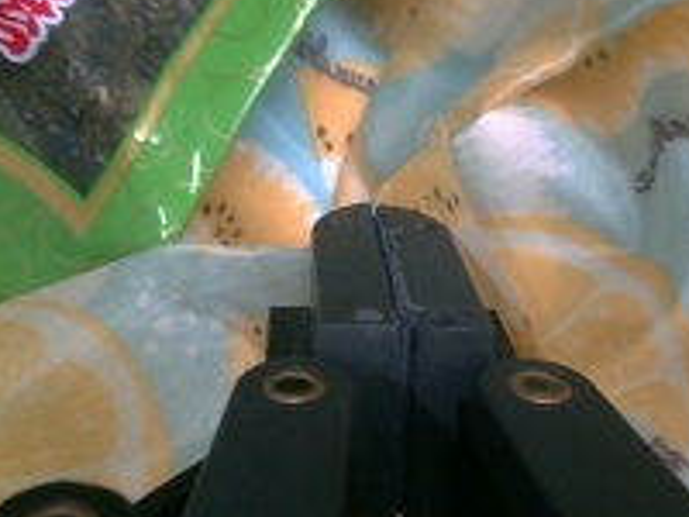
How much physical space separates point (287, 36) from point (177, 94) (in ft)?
0.060

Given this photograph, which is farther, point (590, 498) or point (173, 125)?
point (173, 125)

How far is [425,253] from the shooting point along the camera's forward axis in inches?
3.42

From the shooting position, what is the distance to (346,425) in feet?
0.216

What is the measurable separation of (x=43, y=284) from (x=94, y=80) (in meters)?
0.030

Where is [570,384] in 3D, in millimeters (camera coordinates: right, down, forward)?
(21, 12, 73)

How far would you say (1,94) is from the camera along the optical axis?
0.105 metres

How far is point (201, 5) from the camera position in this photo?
10.8cm

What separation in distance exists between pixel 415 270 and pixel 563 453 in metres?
0.027

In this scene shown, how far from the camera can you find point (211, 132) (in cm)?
10.8

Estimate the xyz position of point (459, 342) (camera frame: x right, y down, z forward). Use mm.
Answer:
(11, 8, 74)

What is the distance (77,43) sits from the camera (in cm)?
10.7

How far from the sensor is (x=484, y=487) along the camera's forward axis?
0.234 feet

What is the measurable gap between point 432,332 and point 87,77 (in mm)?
65

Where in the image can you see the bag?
(683, 187)

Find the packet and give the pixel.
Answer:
(29, 32)

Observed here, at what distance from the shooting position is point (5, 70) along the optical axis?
106 mm
